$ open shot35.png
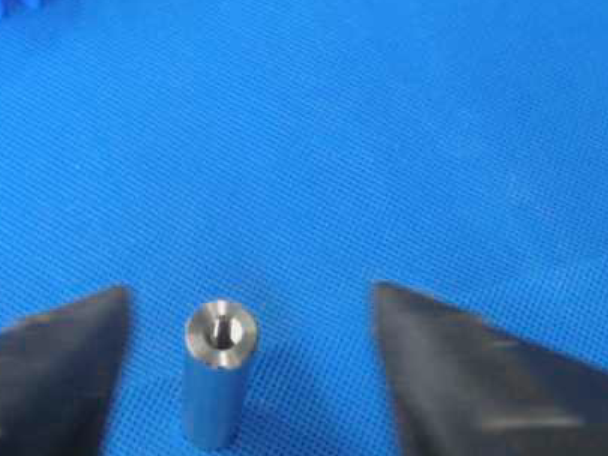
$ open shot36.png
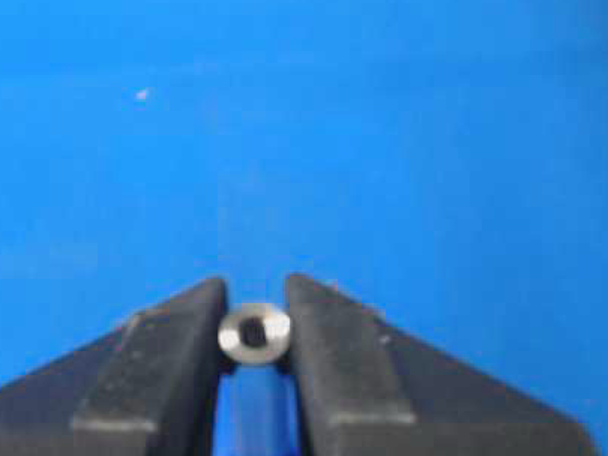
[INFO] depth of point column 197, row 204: 266 millimeters
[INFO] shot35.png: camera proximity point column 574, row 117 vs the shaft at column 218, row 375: the shaft at column 218, row 375
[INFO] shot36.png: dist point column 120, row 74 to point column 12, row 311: 83 millimeters
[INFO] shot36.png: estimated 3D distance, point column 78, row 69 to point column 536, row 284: 145 millimeters
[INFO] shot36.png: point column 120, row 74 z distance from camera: 289 millimeters
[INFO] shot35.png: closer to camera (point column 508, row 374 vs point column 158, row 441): point column 508, row 374
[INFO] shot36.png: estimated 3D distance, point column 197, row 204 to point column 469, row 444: 182 millimeters
